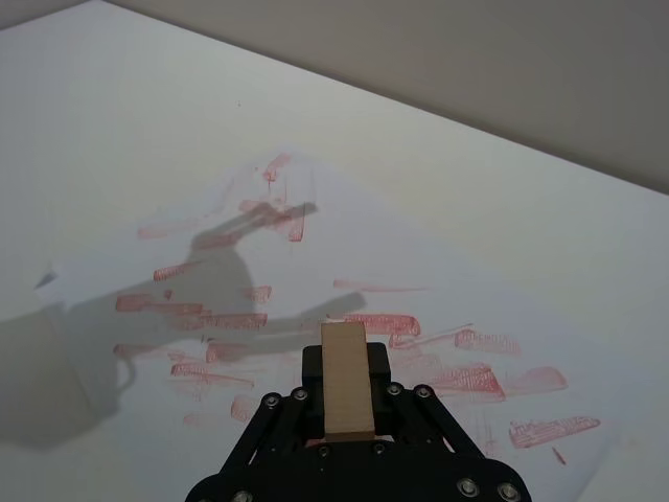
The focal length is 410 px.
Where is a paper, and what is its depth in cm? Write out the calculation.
Location: (186, 318)
Endpoints: (53, 323), (566, 326)
Size in the image = sqrt((566 - 53)^2 + (326 - 323)^2) = 513 px
Physical size ≈ 29.3 cm
Distance from the camera = focal length * physical size / size in the image = 410 * 29.3 / 513 = 23.4 cm
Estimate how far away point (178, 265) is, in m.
0.267
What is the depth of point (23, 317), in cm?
24.6
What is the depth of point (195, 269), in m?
0.264
